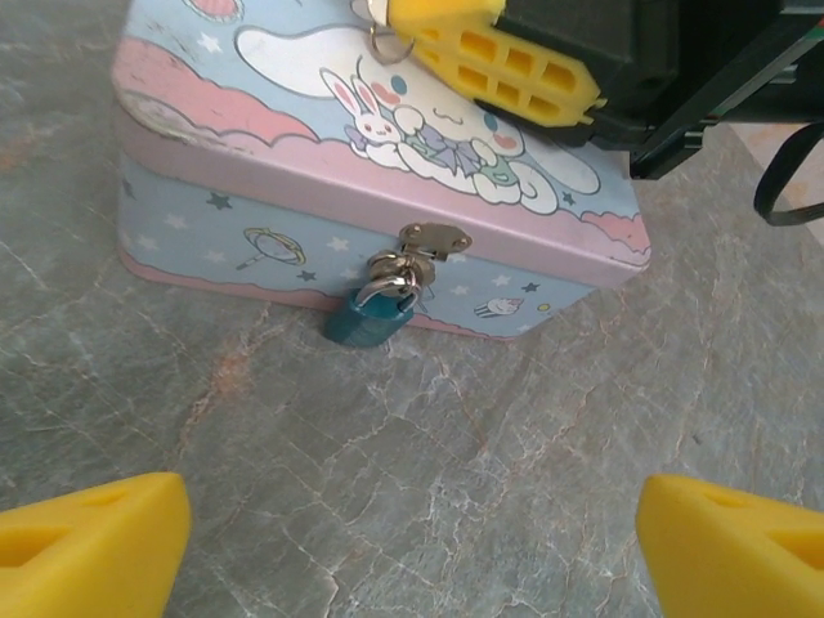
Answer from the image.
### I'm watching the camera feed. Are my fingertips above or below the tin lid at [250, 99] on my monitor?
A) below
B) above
A

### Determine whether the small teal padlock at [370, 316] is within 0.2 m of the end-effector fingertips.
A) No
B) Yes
B

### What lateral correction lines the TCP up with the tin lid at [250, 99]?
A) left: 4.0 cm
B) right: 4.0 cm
A

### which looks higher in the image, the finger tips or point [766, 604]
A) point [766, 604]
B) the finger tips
B

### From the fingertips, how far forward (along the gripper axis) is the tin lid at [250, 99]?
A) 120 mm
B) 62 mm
B

